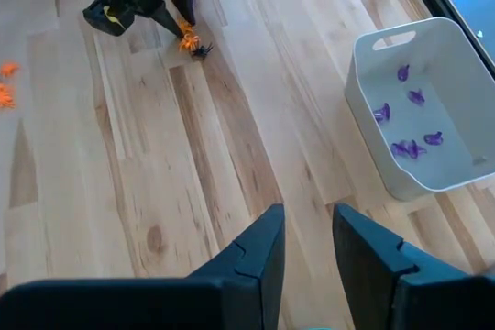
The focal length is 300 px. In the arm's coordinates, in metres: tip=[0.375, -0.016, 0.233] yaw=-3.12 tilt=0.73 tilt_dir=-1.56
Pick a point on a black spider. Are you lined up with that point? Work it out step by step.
Black spider: at (203, 50)
Spot straight below the gripper: (291, 258)
Error right in the picture ~ -0.125 m
Error up in the picture ~ 0.279 m
Picture right, in the arm's axes = (cos(yaw), sin(yaw)) = (cos(-3.12), sin(-3.12)) = (-1.000, -0.022)
Picture up, in the arm's axes = (-sin(yaw), cos(yaw)) = (0.022, -1.000)
Move = error right * picture right + error up * picture up = -0.125 * (-1.000, -0.022) + 0.279 * (0.022, -1.000) = (0.131, -0.276) m
Target = tip + move = (0.375, -0.016) + (0.131, -0.276) = (0.506, -0.292) m
Length of the move = sqrt(0.131**2 + (-0.276)**2) = 0.306 m
Lined up (within 0.02 m)? 0.306 >= 0.02, so no
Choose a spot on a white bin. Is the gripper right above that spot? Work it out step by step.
White bin: at (466, 110)
Spot straight below the gripper: (291, 258)
Error right in the picture ~ 0.218 m
Error up in the picture ~ 0.175 m
Picture right, in the arm's axes = (cos(yaw), sin(yaw)) = (cos(-3.12), sin(-3.12)) = (-1.000, -0.022)
Picture up, in the arm's axes = (-sin(yaw), cos(yaw)) = (0.022, -1.000)
Move = error right * picture right + error up * picture up = 0.218 * (-1.000, -0.022) + 0.175 * (0.022, -1.000) = (-0.214, -0.180) m
Target = tip + move = (0.375, -0.016) + (-0.214, -0.180) = (0.161, -0.196) m
Length of the move = sqrt((-0.214)**2 + (-0.180)**2) = 0.280 m
Lined up (within 0.02 m)? 0.280 >= 0.02, so no
